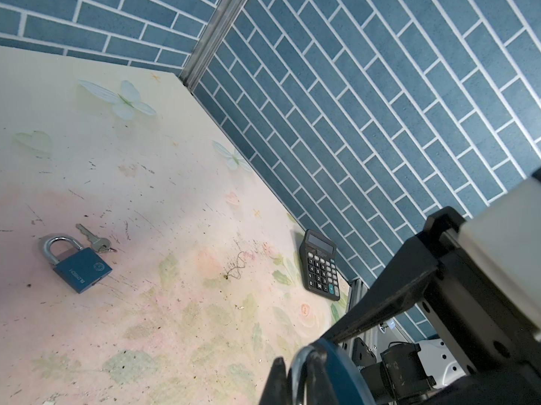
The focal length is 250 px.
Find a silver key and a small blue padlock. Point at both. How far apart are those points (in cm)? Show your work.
Silver key: at (99, 243), depth ≈ 30.5 cm
Small blue padlock: at (82, 269), depth ≈ 26.7 cm
Offset across the image ≈ 2.6 cm
Depth offset = 30.5 - 26.7 = 3.8 cm
Distance = √(offset across the image² + depth offset²) = √(2.6² + 3.8²) = 4.6 cm
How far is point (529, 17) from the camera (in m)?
0.459
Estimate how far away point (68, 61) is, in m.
0.417
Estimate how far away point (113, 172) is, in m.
0.369
